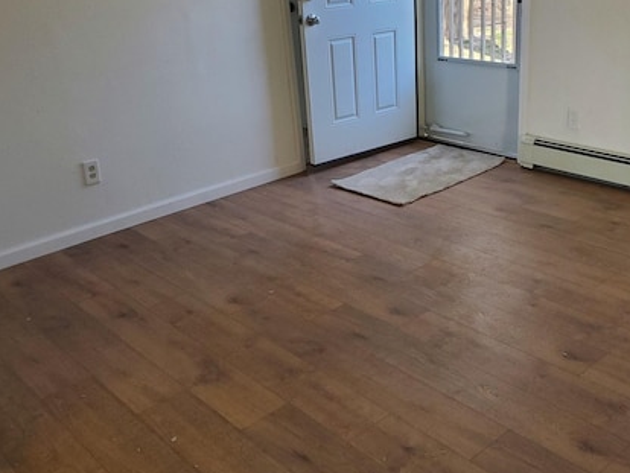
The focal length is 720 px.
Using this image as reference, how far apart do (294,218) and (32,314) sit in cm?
132

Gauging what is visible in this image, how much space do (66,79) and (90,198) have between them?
0.59m

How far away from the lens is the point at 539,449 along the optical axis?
203 cm

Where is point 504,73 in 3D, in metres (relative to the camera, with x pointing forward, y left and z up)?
(4.26, -1.15, 0.99)

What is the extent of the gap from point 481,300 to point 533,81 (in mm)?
1777

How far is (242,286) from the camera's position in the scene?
3104 mm

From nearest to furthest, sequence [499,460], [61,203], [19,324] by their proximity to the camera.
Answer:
[499,460]
[19,324]
[61,203]

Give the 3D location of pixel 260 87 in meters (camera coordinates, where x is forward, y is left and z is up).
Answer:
(4.10, 0.30, 0.85)

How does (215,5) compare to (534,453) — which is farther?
(215,5)

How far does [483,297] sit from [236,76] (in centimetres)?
194

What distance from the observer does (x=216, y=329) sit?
9.17 feet

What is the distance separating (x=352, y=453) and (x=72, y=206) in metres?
2.12

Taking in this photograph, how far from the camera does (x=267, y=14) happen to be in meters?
4.01

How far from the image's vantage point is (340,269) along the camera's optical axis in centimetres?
317

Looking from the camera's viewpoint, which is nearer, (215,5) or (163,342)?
(163,342)

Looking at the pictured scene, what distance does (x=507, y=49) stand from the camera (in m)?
4.22

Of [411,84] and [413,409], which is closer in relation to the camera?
[413,409]

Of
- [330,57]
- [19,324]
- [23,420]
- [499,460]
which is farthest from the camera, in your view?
[330,57]

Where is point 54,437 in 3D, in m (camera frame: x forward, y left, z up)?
(2.30, 0.78, -0.60)

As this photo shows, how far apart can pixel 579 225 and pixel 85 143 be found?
7.87 ft

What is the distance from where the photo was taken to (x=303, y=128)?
4391 mm

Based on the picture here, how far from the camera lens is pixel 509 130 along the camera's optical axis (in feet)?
14.3

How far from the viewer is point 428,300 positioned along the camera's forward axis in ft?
9.34
